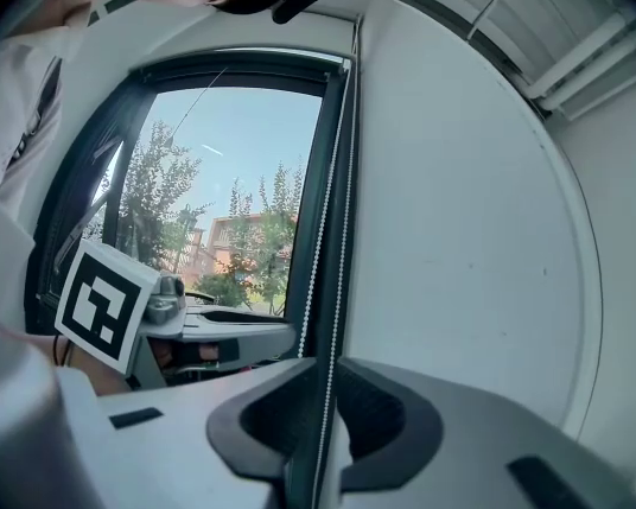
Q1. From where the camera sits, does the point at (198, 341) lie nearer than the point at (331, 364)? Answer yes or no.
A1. Yes.

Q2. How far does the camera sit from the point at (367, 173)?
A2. 10.3 inches.

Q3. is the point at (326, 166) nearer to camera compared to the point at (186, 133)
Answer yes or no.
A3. Yes.

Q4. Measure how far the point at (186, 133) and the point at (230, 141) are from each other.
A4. 7.3 inches.

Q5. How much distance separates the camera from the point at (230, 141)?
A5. 18.7 inches.

